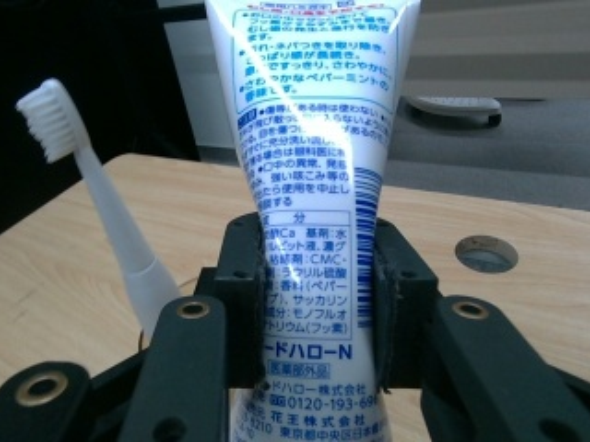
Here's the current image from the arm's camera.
- Along the viewing direction, how far away is the point at (330, 348)?
(A) 156 millimetres
(B) 78 millimetres
- B
- How far back is the point at (168, 127) relative to the point at (360, 378), as seen by the camera?
(A) 1448 millimetres
(B) 979 millimetres
- A
- Camera distance of the point at (362, 194)?
(A) 175 millimetres
(B) 86 millimetres
- B
